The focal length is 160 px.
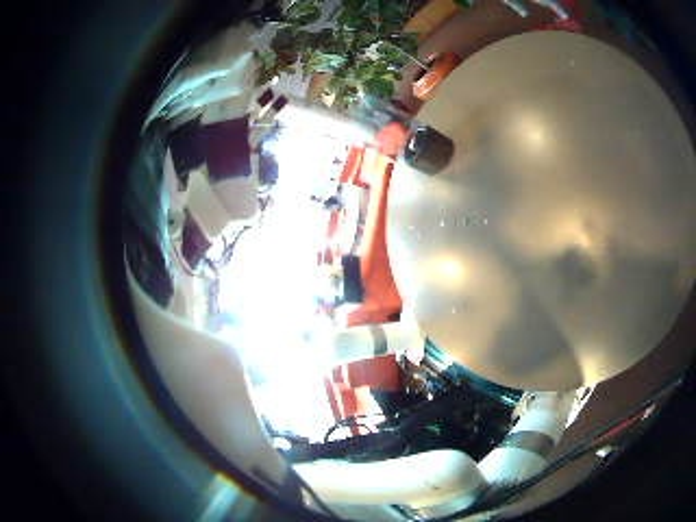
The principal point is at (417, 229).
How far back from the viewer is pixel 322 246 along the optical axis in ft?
13.332

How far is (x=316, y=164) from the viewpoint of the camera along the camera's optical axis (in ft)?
13.813

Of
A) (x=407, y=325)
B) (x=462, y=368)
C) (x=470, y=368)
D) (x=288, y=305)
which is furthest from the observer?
(x=288, y=305)

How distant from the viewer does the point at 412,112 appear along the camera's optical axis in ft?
7.910

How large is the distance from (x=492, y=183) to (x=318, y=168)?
5372mm

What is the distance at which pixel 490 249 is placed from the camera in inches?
10.98

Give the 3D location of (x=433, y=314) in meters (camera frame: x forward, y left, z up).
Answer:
(0.357, -0.038, -0.199)

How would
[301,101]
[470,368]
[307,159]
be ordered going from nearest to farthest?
[470,368] → [301,101] → [307,159]

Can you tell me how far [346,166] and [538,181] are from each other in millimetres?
3700

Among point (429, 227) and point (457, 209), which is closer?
point (457, 209)

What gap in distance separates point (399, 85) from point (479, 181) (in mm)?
2993

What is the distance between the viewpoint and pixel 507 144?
273mm

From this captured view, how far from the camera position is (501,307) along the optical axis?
9.39 inches

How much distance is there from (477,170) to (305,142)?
17.462ft

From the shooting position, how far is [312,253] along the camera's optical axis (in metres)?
4.345

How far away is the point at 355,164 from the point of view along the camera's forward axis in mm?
3063

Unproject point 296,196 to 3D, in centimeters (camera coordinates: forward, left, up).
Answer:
(405.8, 356.5, 97.5)

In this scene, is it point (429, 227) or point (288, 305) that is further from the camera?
point (288, 305)

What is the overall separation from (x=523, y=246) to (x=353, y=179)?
10.368 ft

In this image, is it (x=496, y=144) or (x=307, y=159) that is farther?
(x=307, y=159)

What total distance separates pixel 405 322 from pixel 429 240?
0.304m

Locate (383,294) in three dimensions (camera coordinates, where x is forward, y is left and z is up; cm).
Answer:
(123.2, 27.1, -51.6)

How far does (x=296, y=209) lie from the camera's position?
413.0 centimetres
